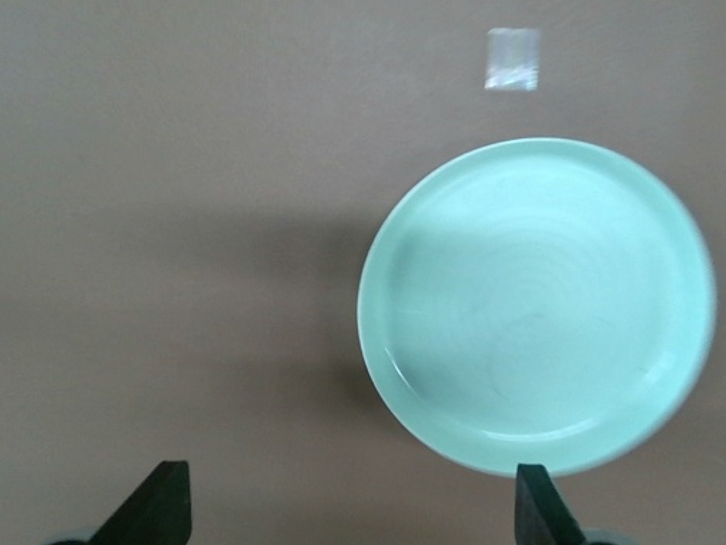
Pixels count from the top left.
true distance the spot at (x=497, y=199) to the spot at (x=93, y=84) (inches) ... 8.7
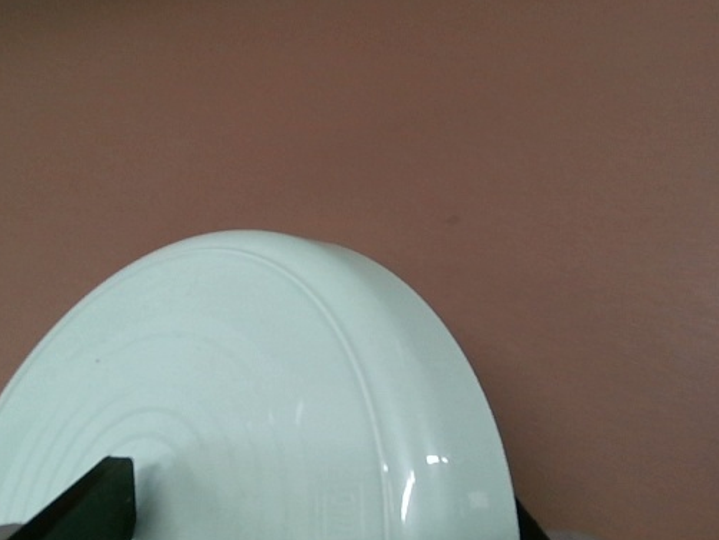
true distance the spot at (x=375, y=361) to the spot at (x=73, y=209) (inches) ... 7.3
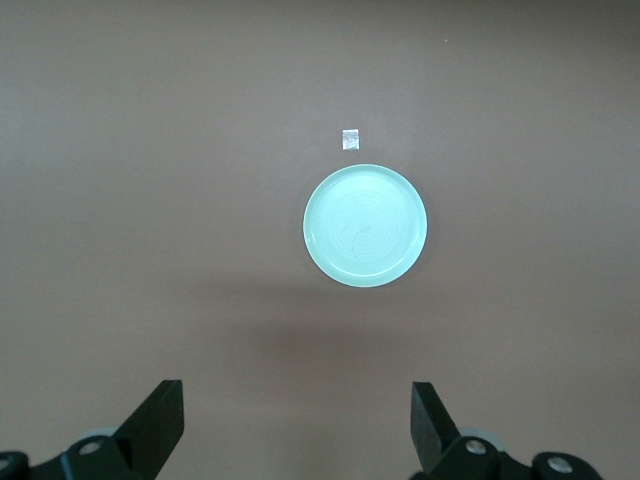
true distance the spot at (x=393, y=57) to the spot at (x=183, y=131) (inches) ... 13.1
